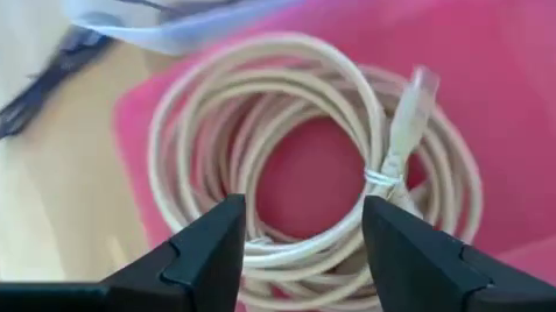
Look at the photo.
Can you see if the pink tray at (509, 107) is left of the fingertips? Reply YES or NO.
NO
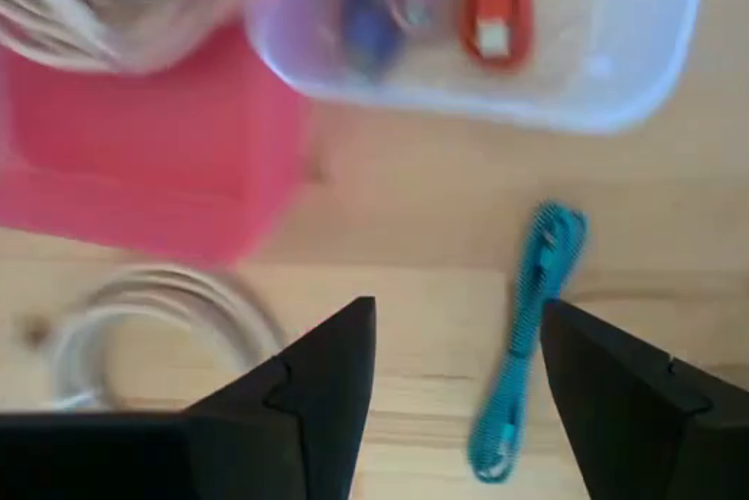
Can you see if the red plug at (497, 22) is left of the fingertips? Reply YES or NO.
NO
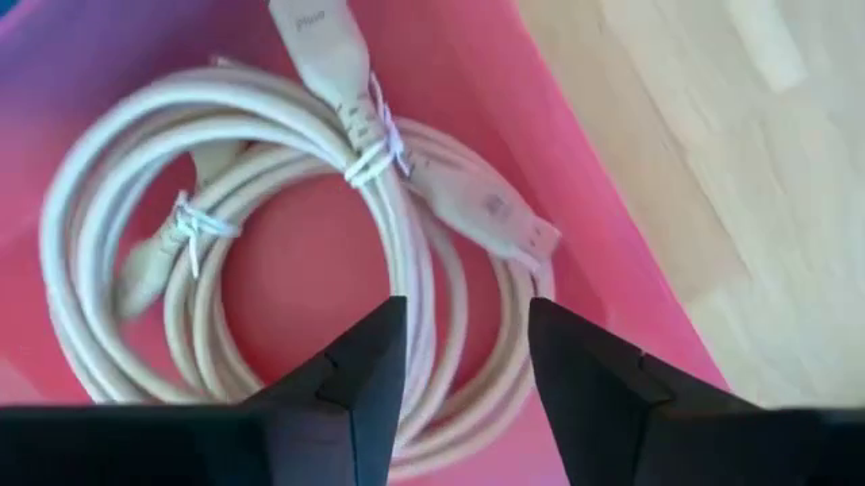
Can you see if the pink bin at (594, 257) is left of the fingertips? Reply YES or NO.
NO
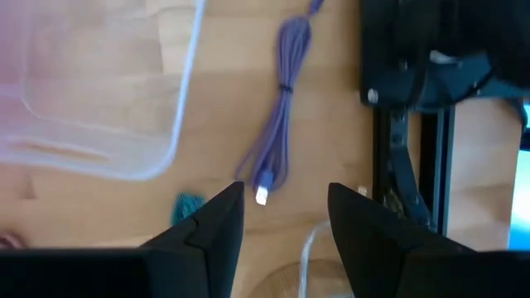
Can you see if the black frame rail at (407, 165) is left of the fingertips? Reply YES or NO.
NO
